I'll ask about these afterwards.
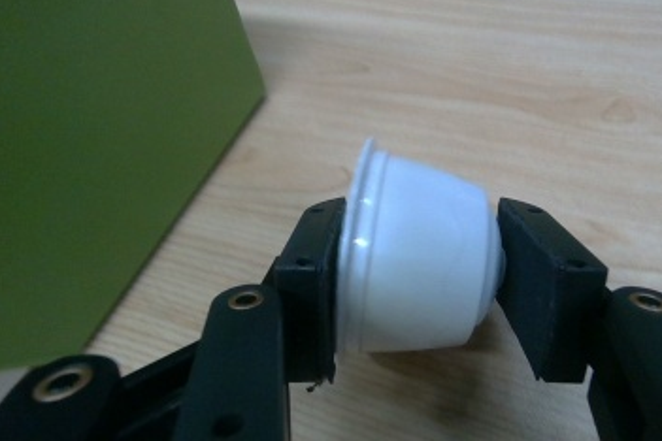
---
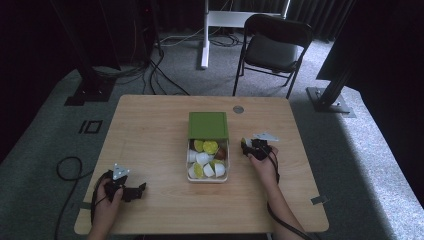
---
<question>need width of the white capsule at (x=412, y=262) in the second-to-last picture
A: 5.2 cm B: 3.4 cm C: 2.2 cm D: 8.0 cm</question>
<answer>B</answer>
